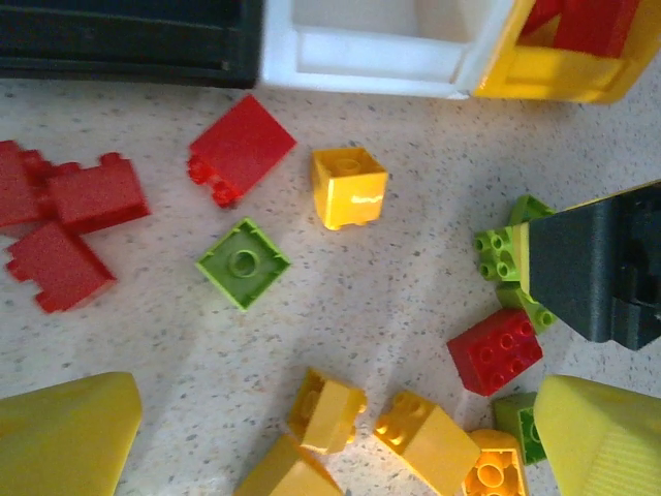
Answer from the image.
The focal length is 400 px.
[request] Let me know the depth of point 492,470. Answer in inches. Roughly is fine.
[reply] 9
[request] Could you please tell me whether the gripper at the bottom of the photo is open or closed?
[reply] It is open.
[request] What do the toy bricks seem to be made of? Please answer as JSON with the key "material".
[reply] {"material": "plastic"}
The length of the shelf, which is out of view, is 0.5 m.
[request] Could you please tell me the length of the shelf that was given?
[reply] 0.5 m
[request] Need depth of point 432,380 from the camera. Answer in inches. Roughly is fine.
[reply] 9
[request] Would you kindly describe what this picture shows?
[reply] Red, green and yellow toy bricks are scattered on a speckled surface, with black, white and yellow containers along the top and yellow gripper fingertips at the bottom corners.
[request] I want the one farther from the camera, point 313,136 or point 552,193.
[reply] point 552,193
